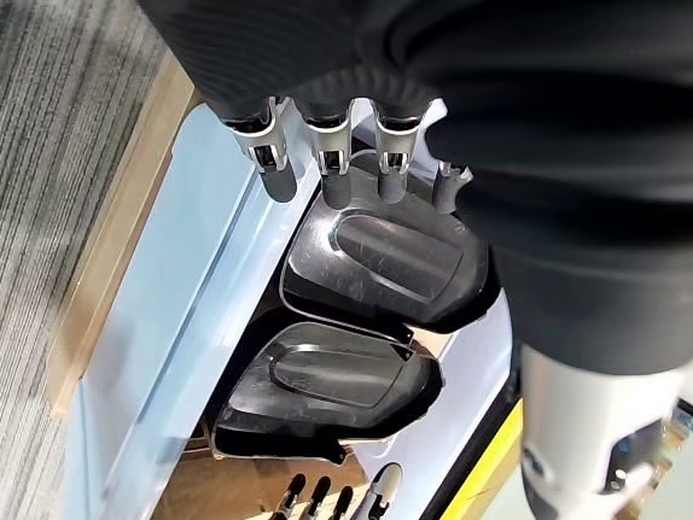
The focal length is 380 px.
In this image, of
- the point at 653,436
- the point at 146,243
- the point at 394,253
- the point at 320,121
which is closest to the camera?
the point at 653,436

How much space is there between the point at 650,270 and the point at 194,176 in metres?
0.336

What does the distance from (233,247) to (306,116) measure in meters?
0.071

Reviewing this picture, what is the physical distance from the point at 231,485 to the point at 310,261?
0.232 m

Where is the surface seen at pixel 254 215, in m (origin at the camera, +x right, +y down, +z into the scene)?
(-0.041, -0.020, 0.172)

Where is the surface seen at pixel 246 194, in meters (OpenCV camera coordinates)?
(-0.044, -0.029, 0.173)

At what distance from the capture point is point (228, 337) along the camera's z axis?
0.594 feet

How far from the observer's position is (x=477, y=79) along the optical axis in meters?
0.054

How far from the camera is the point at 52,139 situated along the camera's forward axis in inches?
19.80

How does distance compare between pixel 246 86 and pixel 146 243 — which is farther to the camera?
pixel 146 243

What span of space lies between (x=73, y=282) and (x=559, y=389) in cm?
68.6

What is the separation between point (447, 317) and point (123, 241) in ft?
1.218

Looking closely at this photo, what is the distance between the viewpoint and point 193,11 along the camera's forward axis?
66 millimetres

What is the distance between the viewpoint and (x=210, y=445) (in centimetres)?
29.0

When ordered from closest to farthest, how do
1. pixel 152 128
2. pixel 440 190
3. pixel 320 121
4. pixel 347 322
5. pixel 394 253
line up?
1. pixel 320 121
2. pixel 440 190
3. pixel 347 322
4. pixel 394 253
5. pixel 152 128

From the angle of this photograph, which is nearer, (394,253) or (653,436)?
(653,436)

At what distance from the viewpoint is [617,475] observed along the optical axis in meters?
0.068

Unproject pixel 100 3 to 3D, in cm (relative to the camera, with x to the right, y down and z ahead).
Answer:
(-29.1, -30.5, 47.4)

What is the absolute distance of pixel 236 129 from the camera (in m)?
0.122

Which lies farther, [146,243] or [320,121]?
[146,243]

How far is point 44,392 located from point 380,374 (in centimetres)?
59.1

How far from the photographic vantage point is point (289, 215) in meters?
0.172

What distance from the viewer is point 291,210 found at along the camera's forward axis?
0.171 m
